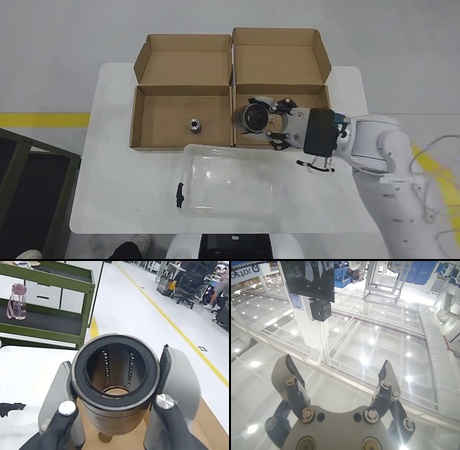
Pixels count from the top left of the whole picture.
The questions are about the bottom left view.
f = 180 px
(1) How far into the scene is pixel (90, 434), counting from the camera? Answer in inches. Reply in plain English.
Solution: From the viewpoint of this photo, pixel (90, 434) is 18.2 inches away.
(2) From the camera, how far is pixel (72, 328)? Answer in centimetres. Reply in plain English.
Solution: The range from the camera to pixel (72, 328) is 120.0 centimetres.
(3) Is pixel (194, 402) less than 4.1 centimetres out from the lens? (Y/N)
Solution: N
